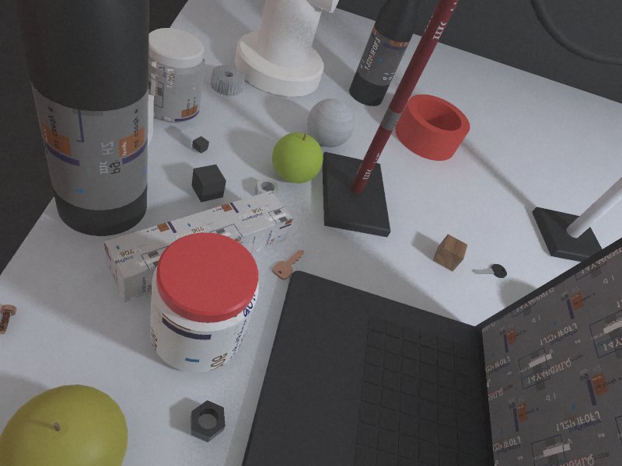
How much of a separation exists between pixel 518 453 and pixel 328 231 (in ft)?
0.972

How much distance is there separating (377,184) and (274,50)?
26.2cm

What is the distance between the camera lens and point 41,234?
1.464ft

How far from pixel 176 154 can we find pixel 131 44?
0.242 metres

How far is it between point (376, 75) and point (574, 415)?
0.545 m

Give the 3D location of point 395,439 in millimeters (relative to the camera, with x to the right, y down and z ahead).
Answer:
(74, 181, 400)

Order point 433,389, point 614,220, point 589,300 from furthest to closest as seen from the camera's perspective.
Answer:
1. point 614,220
2. point 433,389
3. point 589,300

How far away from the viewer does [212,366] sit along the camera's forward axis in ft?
1.301

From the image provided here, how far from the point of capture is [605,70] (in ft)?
3.352

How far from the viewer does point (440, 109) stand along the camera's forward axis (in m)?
0.744

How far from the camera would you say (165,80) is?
548 mm

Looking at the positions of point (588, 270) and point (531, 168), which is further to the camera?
point (531, 168)

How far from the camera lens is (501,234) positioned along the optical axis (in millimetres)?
643

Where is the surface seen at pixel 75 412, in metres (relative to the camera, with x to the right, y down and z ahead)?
(-0.152, 0.115, 0.293)

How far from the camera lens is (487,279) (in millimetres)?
577

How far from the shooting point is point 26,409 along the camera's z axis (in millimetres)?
293

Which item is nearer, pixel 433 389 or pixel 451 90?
pixel 433 389
